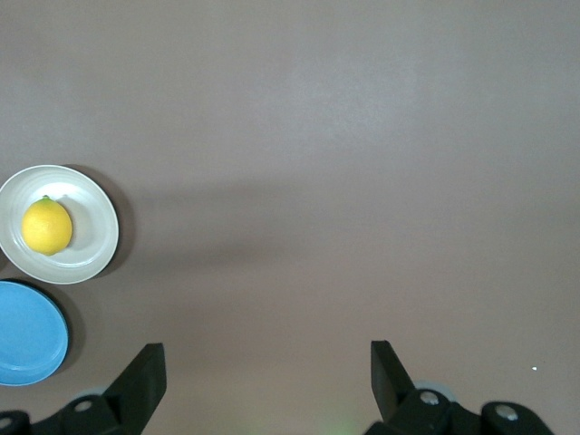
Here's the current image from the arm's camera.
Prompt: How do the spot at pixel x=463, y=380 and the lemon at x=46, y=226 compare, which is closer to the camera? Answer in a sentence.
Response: In the comparison between the spot at pixel x=463, y=380 and the lemon at x=46, y=226, the closer to the camera is the lemon at x=46, y=226.

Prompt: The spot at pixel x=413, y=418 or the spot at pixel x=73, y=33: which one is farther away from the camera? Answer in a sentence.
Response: When the spot at pixel x=413, y=418 and the spot at pixel x=73, y=33 are compared by camera distance, the farther is the spot at pixel x=73, y=33.

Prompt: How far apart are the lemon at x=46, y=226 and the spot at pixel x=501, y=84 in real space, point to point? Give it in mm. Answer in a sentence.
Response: In the real scene, the lemon at x=46, y=226 and the spot at pixel x=501, y=84 are separated by 731 mm, point to point.

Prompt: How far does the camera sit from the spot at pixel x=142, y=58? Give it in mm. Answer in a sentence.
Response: The scene depth at the spot at pixel x=142, y=58 is 531 mm.

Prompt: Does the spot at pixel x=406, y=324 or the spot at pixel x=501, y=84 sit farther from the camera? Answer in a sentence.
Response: Given the spot at pixel x=406, y=324 and the spot at pixel x=501, y=84, the farther one from the lens is the spot at pixel x=406, y=324.

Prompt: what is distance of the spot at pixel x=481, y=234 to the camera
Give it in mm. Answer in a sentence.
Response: The camera sees the spot at pixel x=481, y=234 at a depth of 599 mm.

